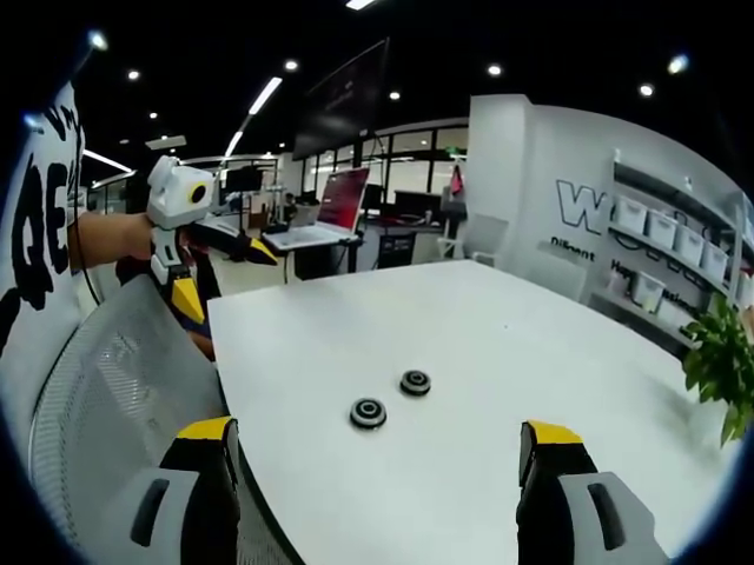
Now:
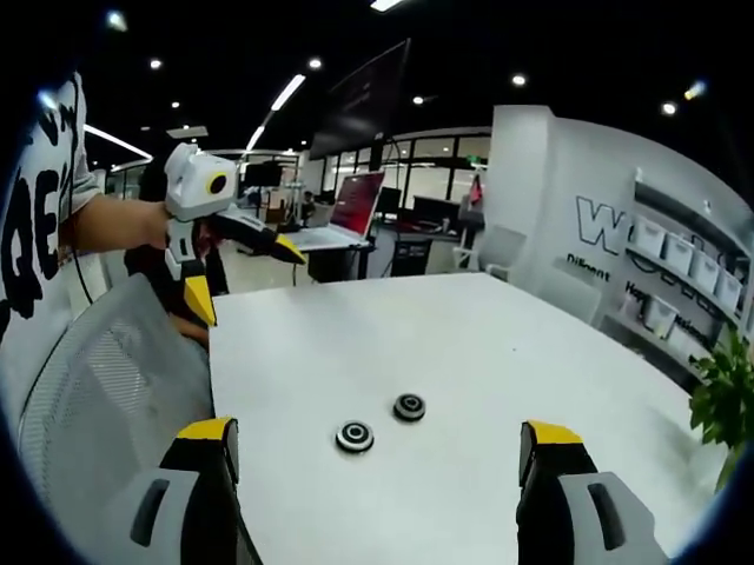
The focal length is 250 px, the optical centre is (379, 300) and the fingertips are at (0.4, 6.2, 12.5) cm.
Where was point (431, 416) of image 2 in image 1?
[436, 390]
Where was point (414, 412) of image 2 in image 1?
[420, 386]
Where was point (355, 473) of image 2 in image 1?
[370, 450]
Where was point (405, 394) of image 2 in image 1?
[410, 371]
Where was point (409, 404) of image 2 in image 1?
[415, 379]
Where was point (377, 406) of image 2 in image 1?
[385, 383]
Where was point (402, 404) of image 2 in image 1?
[408, 380]
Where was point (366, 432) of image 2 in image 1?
[379, 408]
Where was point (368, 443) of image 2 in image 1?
[381, 418]
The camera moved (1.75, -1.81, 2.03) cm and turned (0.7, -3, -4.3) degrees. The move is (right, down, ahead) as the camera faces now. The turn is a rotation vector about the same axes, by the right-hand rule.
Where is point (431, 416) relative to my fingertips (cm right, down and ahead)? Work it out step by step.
In image 1: (436, 390)
Lens distortion: too large to triangulate
Depth ≈ 31.7 cm
Right of the camera ≈ 7.3 cm
Down from the camera ≈ 16.1 cm
Offset = (right, down, depth) − fingertips = (7.3, 16.1, 31.7) − (0.4, 6.2, 12.5) = (6.9, 9.9, 19.2) cm
Between the fingers? no
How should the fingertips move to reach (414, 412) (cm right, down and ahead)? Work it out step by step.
In image 1: (420, 386)
Lens distortion: too large to triangulate
Depth ≈ 29.9 cm
Right of the camera ≈ 4.5 cm
Down from the camera ≈ 14.5 cm
Offset = (right, down, depth) − fingertips = (4.5, 14.5, 29.9) − (0.4, 6.2, 12.5) = (4.1, 8.3, 17.4) cm
Between the fingers? no
